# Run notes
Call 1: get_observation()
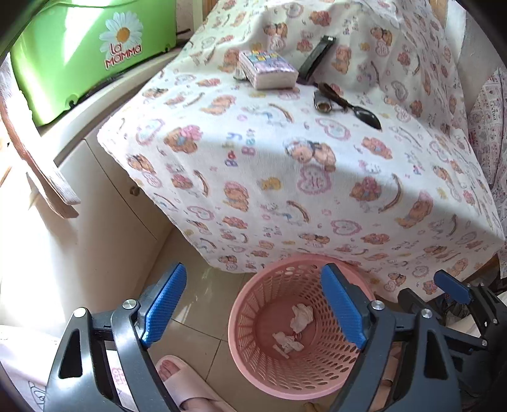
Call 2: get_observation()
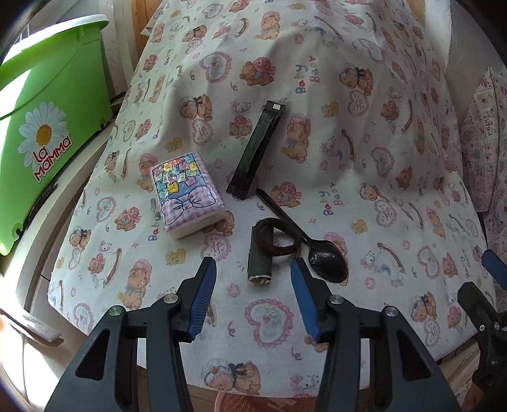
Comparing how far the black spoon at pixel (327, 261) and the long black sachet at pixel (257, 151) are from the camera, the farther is the long black sachet.
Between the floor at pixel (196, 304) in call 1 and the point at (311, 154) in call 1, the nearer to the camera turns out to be the point at (311, 154) in call 1.
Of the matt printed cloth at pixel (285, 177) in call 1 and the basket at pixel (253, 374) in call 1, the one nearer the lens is the matt printed cloth.
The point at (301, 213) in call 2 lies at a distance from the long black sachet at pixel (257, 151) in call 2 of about 7.2 centimeters.
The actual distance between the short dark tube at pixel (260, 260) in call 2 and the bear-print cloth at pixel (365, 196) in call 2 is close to 12.6 centimeters.
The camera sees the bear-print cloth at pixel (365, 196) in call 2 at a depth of 17.6 centimeters.
